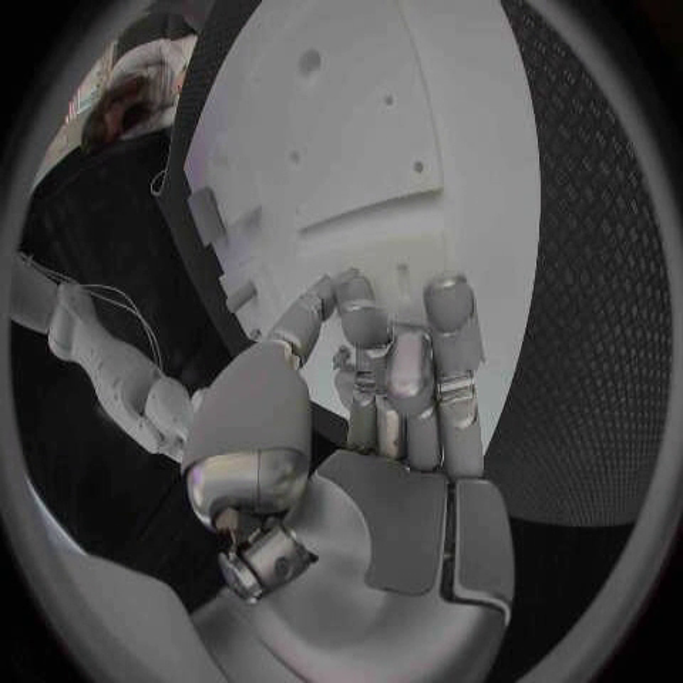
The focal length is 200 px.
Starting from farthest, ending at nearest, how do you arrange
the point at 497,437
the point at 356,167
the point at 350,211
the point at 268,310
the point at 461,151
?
1. the point at 268,310
2. the point at 497,437
3. the point at 350,211
4. the point at 356,167
5. the point at 461,151

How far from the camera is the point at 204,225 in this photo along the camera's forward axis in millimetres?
184

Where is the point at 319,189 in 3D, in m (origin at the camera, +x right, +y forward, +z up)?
(-0.017, 0.112, 0.080)

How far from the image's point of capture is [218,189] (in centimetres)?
17.1

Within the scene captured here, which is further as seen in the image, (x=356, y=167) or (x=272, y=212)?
(x=272, y=212)

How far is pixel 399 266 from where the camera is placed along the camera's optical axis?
111mm

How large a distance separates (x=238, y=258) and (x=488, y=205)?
26.6cm

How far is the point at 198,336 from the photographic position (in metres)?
0.858

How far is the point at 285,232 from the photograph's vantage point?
0.157 metres

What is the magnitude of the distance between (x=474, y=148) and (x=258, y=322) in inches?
10.79

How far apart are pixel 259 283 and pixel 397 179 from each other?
172mm

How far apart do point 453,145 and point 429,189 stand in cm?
2.3

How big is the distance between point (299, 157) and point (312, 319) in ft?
0.301

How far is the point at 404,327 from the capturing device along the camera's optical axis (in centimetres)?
12.9

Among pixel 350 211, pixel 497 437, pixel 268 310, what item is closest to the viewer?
pixel 350 211

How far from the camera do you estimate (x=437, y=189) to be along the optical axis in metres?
0.082

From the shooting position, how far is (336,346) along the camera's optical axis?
20.3cm

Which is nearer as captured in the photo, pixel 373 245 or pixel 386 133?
pixel 386 133

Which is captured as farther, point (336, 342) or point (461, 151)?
point (336, 342)

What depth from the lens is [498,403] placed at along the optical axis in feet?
0.403

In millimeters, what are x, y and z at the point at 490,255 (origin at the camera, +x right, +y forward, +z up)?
(77, 83, 37)

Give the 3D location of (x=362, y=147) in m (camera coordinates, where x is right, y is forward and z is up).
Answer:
(0.009, 0.084, 0.084)

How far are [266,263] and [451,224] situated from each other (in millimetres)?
179
